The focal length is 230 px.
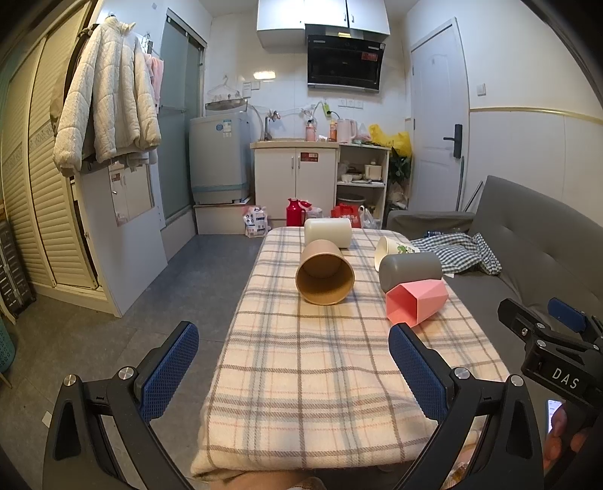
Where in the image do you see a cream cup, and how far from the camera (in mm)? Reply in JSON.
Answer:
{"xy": [328, 233], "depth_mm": 509}

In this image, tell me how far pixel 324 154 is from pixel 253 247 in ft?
3.227

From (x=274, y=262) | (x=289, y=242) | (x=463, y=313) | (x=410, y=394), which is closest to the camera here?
(x=410, y=394)

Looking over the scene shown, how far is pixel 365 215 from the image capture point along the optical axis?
188.3 cm

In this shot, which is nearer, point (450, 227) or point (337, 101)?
point (450, 227)

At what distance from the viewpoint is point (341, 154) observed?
1.993 metres

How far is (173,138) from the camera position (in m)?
1.490

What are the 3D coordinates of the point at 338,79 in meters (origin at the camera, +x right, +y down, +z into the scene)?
(0.452, -1.734, 1.714)

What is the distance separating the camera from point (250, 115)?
6.454 feet

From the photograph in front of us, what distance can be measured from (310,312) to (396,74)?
2.654 meters

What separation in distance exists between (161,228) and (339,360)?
1.604m

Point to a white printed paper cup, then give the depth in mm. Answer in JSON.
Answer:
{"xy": [393, 248], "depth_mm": 410}

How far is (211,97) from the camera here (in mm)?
1892

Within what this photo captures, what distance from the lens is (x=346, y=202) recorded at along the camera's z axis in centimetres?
201.4

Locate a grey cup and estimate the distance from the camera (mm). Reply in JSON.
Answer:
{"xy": [410, 267], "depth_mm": 349}

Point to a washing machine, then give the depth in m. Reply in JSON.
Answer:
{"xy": [218, 161], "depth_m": 1.758}

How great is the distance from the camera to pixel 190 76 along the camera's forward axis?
153.0cm

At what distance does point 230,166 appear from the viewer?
1779 mm

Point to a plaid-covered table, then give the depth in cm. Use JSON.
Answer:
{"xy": [301, 358], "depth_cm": 26.1}

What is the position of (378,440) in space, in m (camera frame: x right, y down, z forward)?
(0.082, 0.173, 0.158)

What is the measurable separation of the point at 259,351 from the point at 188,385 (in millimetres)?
645

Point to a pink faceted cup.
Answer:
(416,302)
